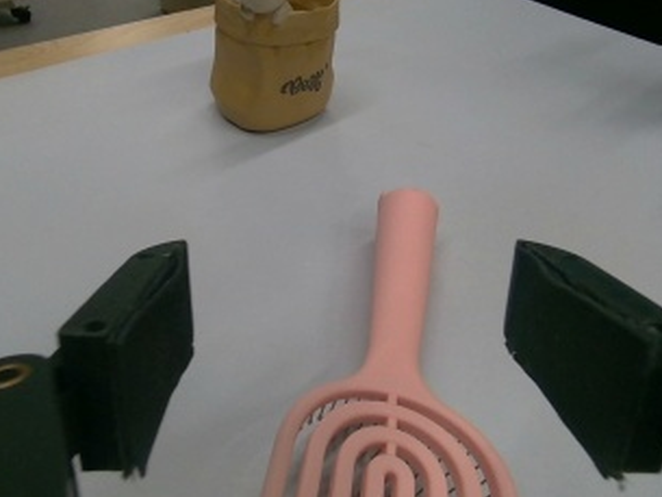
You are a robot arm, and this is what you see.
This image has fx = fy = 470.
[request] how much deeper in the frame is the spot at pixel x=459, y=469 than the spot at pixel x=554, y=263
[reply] approximately 2.3 inches
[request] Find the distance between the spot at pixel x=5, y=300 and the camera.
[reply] approximately 8.0 inches
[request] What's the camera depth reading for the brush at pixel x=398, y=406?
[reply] approximately 6.5 inches
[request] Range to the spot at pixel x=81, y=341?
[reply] approximately 2.5 inches
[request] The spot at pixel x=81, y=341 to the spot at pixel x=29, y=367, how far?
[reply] approximately 0.3 inches
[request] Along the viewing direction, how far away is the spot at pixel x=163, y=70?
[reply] approximately 14.4 inches
